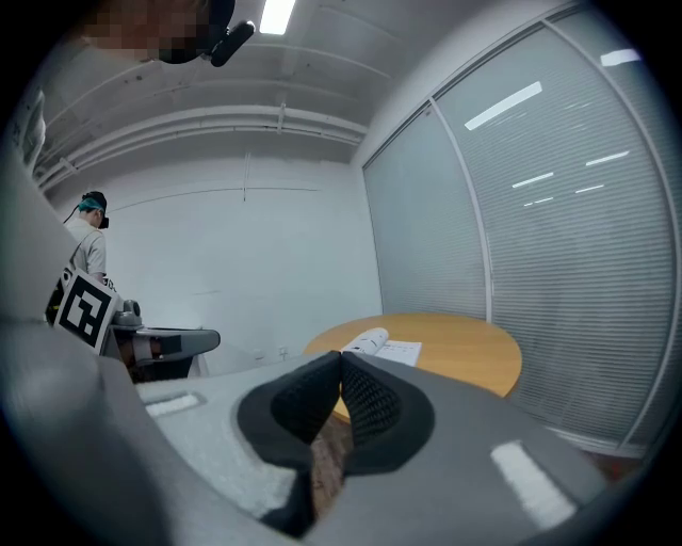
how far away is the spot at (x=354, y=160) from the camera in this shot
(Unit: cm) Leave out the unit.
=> 195.7
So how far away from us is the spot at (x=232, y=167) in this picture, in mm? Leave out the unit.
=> 1471
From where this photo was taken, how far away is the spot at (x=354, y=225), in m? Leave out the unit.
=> 1.979
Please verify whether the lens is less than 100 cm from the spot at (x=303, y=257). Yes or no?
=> no
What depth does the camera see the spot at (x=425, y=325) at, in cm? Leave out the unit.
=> 85.6
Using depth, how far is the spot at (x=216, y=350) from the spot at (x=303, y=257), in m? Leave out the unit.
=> 1.344
